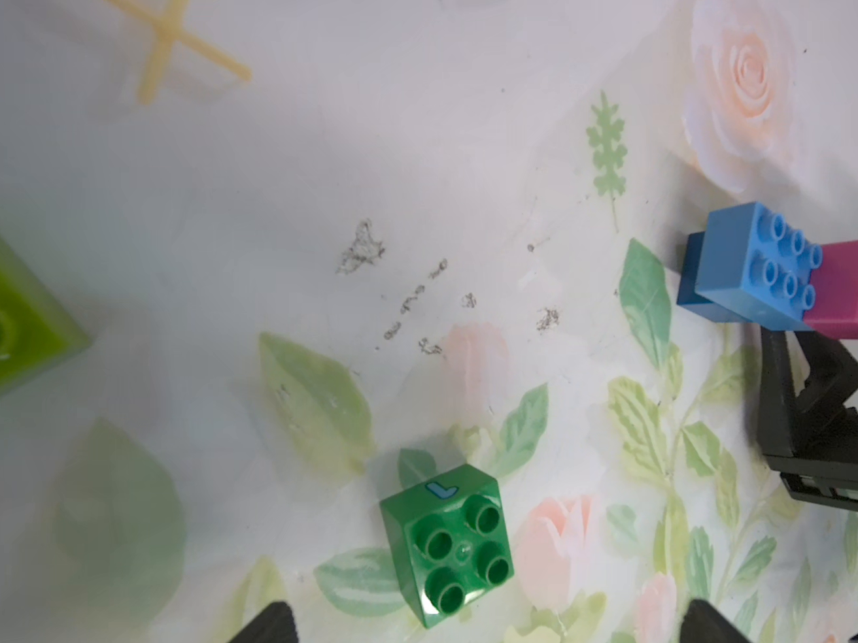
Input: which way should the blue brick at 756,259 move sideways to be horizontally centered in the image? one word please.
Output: left
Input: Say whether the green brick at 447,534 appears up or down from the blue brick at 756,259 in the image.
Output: down
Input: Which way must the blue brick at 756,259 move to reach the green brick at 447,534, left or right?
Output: left
